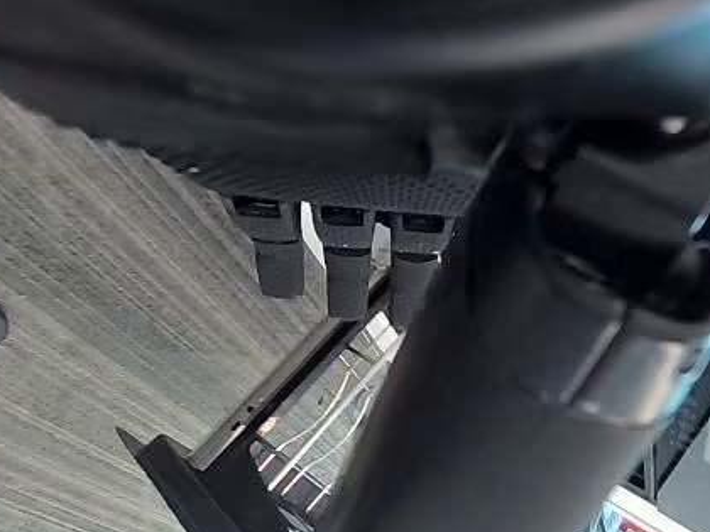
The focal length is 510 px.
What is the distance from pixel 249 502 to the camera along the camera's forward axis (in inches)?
14.32

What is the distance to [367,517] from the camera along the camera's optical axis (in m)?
0.061

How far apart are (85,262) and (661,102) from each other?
78.2 cm

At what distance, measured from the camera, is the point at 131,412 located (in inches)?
32.95

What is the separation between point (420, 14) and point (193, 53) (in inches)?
0.80

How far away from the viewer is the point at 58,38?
0.052 meters

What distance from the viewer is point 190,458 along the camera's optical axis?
0.415 m

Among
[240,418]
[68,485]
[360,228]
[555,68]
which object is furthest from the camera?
[68,485]

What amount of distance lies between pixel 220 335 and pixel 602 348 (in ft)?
2.891

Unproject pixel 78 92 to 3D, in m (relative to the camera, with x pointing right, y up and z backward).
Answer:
(-0.026, 0.017, -0.057)

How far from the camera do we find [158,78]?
2.12 inches

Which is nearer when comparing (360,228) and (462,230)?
(462,230)

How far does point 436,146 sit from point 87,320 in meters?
0.793

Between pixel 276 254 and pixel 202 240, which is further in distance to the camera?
pixel 202 240

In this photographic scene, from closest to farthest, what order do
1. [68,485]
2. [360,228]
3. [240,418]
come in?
[360,228], [240,418], [68,485]

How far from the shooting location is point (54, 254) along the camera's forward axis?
71.3 cm

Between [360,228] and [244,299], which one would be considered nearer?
[360,228]

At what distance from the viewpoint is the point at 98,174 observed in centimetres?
71.4

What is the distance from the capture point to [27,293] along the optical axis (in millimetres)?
708

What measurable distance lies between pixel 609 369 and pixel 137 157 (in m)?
0.762

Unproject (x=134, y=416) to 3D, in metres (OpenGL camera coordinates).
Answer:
(-0.342, -0.239, -0.844)

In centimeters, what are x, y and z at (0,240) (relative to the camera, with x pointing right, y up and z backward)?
(-40.8, 2.4, -67.8)

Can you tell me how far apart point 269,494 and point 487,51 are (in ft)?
1.223
